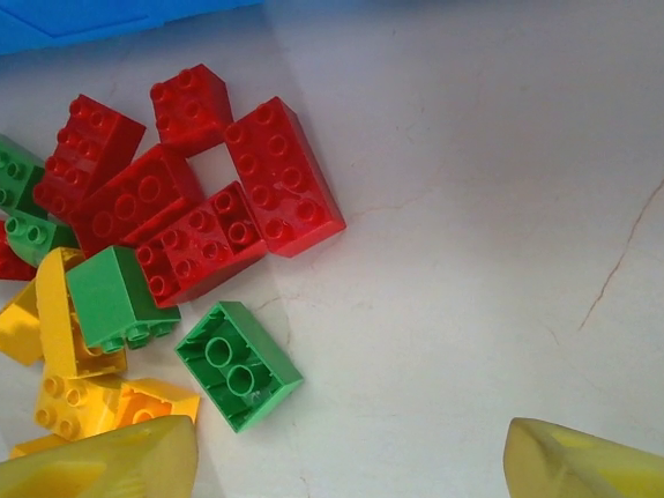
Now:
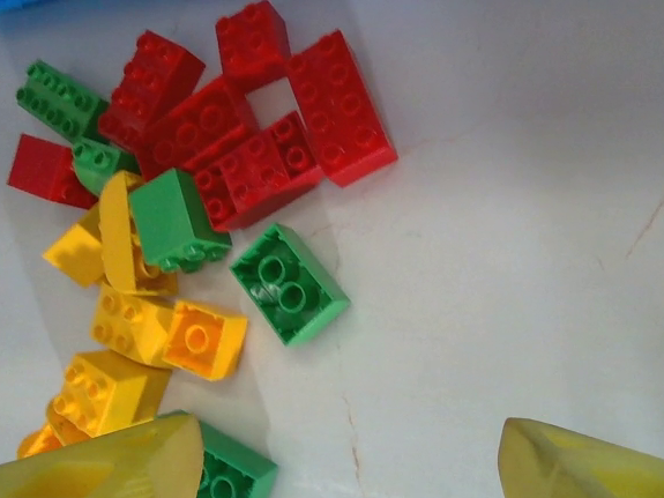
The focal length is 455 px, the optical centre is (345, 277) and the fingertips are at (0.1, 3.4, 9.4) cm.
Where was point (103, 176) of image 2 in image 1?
[40, 250]
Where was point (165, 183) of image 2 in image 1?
[103, 261]
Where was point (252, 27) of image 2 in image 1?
[187, 94]
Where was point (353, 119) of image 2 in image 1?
[294, 192]
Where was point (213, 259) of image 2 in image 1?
[160, 335]
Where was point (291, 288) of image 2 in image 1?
[239, 370]
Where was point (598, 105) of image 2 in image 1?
[545, 172]
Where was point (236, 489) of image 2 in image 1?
out of view
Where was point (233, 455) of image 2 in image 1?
out of view
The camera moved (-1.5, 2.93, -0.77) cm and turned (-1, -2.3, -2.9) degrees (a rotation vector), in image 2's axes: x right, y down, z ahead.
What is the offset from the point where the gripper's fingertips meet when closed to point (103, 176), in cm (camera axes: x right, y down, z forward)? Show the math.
Same point in image 1: (40, 250)
Lens distortion: small
Corrected for the turn = (40, 250) rotated by (1, 2.3, 2.9) degrees = (67, 228)
Disparity in y = 228 - 176 = 52 px
Pixels from centre = 228 - 277 = -49 px
Depth = (focal length × move down - pixels from centre × move ahead) / disparity = (455 × 2.93 - (-49) × (-0.77)) / 52 = (1333.15 - 37.73) / 52 = 1295.42 / 52 = 24.9 cm
Right of the camera = (x - centre x) × depth / focal length = (103 - 345) × 24.9 / 455 = -13.2 cm
Down from the camera = (y - centre y) × depth / focal length = (176 - 277) × 24.9 / 455 = -5.5 cm
From the fingertips = (right, down, depth) - fingertips = (-13.2, -5.5, 24.9) - (0.1, 3.4, 9.4) = (-13.3, -8.9, 15.5) cm
Between the fingers? no
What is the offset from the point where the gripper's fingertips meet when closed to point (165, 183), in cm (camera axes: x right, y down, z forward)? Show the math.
Same point in image 1: (103, 261)
Lens distortion: small
Corrected for the turn = (103, 261) rotated by (1, 2.3, 2.9) degrees = (127, 242)
Disparity in y = 242 - 183 = 59 px
Pixels from centre = 242 - 277 = -35 px
Depth = (focal length × move down - pixels from centre × move ahead) / disparity = (455 × 2.93 - (-35) × (-0.77)) / 59 = (1333.15 - 26.95) / 59 = 1306.2 / 59 = 22.1 cm
Right of the camera = (x - centre x) × depth / focal length = (165 - 345) × 22.1 / 455 = -8.7 cm
Down from the camera = (y - centre y) × depth / focal length = (183 - 277) × 22.1 / 455 = -4.6 cm
From the fingertips = (right, down, depth) - fingertips = (-8.7, -4.6, 22.1) - (0.1, 3.4, 9.4) = (-8.8, -8.0, 12.7) cm
Between the fingers? no
